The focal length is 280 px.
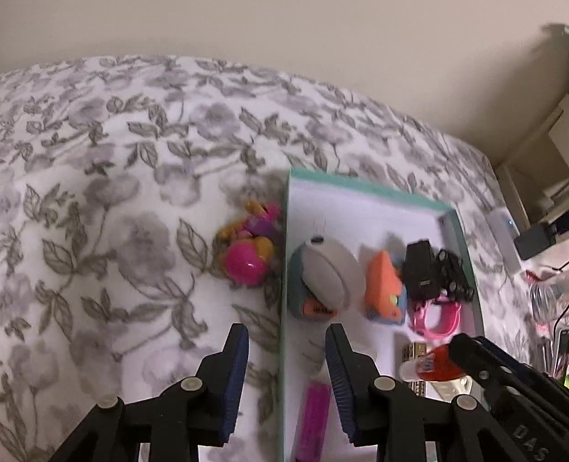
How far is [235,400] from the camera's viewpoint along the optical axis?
73 mm

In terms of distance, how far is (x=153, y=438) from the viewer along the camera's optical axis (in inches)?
1.80

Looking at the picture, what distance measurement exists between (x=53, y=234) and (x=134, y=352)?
15.5 cm

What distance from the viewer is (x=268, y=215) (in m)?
0.26

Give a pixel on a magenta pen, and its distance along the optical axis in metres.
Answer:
(313, 421), 0.185 metres

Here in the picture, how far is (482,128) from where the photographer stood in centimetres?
48.5

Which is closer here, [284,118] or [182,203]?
[182,203]

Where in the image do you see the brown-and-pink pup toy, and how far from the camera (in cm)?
(247, 248), 22.4 cm

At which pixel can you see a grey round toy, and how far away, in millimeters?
[326, 275], 204 millimeters

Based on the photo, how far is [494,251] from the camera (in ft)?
1.17

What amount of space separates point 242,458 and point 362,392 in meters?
0.17

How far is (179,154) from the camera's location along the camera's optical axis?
0.978 ft

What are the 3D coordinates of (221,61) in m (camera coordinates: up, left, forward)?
(0.306, 0.111, 0.429)

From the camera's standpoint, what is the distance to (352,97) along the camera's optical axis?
0.45m

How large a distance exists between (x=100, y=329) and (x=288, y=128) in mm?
323

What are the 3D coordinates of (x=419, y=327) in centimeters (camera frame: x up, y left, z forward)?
(-9.4, -13.6, 24.6)

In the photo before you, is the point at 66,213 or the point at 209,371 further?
the point at 66,213

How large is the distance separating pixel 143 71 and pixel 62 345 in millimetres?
429

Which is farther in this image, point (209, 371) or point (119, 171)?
point (119, 171)

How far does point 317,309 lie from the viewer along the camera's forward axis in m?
0.22

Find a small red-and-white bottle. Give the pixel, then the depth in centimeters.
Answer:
[431, 364], 16.2 centimeters

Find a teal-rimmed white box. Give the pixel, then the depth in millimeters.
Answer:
[283, 357], 193 millimeters
